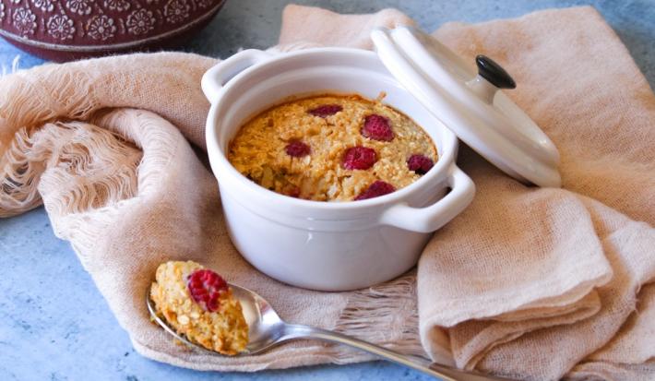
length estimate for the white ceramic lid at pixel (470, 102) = 9.8 cm
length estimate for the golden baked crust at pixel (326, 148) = 8.6 cm
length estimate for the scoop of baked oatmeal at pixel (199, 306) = 4.6 cm
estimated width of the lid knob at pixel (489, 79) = 2.0 cm
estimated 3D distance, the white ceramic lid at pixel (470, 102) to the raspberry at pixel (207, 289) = 12.9 cm
